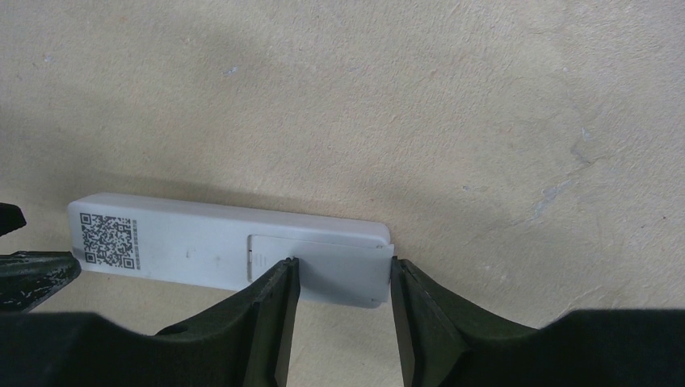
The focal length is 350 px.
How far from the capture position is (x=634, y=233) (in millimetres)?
153

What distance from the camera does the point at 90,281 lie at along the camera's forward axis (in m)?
0.195

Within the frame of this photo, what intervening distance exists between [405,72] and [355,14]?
3.1 centimetres

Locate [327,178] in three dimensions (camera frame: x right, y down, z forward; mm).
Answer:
(-10, -9, 163)

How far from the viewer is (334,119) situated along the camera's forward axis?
156mm

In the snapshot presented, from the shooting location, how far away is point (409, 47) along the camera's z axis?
144mm

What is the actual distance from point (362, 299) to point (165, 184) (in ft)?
0.366

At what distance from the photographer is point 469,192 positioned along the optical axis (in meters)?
0.157

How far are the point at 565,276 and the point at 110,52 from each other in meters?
0.235

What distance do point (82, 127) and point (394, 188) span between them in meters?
0.156

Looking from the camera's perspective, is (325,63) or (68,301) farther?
(68,301)

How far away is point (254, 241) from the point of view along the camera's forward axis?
0.152 m

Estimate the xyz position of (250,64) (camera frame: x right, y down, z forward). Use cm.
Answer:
(-4.4, -5.9, 15.4)

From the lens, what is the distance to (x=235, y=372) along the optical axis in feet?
0.227

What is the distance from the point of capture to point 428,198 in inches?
6.29

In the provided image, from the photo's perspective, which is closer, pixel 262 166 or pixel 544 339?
pixel 544 339

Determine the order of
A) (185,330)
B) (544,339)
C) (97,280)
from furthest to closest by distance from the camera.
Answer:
(97,280) → (185,330) → (544,339)

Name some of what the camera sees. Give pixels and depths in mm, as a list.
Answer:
- rectangular battery cover (323, 260): 150 mm
